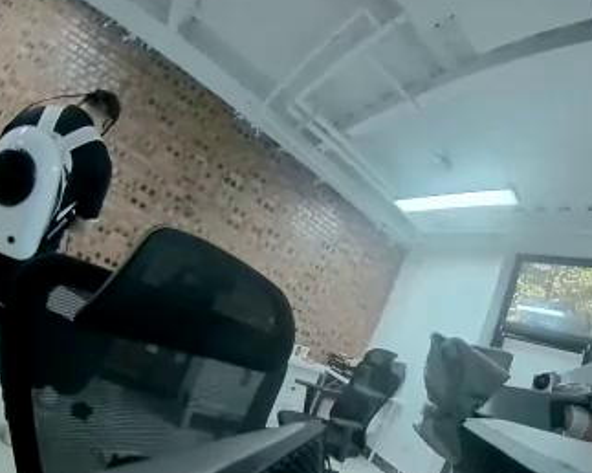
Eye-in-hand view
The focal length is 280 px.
How far back from the lens is the chair at [158, 330]? 0.42m.
How far back from the lens is the spot at pixel [521, 87]? 1.30m.
How far back from the lens is the spot at pixel [274, 248]? 2.74m.
How far back from the lens is the spot at pixel [343, 50]? 1.94m.
How far back from the lens is the spot at pixel [415, 316]? 2.79m.
How far back from the lens is the spot at pixel [299, 241]? 2.86m.
Tell me the distance from the viewpoint to the spot at pixel [297, 230]. 2.86m.
